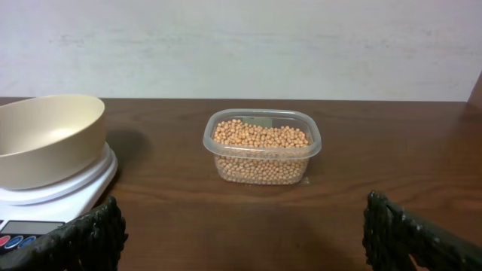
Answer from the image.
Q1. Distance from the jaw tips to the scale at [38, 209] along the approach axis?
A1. Roughly 15 cm ahead of the tips.

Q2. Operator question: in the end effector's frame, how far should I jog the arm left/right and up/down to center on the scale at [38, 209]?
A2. Shift 24 cm left and 13 cm down.

